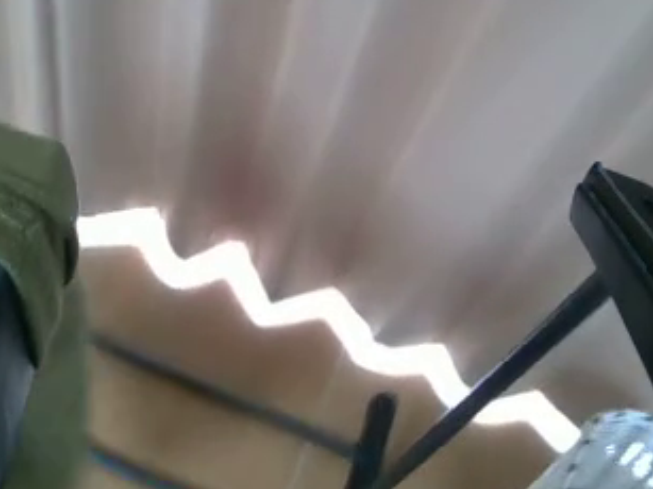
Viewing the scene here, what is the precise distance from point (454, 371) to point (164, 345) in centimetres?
46.8

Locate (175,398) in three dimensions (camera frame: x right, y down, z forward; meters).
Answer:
(-0.223, 0.228, 1.014)

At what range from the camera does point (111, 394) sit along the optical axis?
99.9 centimetres

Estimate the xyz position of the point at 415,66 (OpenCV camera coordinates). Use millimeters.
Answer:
(103, -207, 811)

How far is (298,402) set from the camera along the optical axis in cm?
105.7

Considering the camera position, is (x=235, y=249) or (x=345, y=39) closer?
(x=345, y=39)

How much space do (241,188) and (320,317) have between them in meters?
0.252

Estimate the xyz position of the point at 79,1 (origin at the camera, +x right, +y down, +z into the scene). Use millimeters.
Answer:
(-301, -297, 814)

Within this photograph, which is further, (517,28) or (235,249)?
(235,249)

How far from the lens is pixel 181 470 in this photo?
96.3cm

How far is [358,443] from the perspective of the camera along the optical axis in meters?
1.047

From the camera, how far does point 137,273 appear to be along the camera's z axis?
109.9 cm

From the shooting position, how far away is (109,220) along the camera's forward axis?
1.135 meters

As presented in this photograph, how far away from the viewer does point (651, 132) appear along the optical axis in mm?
815

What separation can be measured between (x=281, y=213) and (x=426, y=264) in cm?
24.5

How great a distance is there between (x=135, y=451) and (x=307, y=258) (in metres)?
0.412

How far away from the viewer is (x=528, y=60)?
2.533 feet

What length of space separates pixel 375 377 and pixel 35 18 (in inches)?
28.32

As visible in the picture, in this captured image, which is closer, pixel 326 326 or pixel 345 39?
pixel 345 39

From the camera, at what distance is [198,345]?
3.496 ft

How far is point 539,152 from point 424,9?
0.248 meters
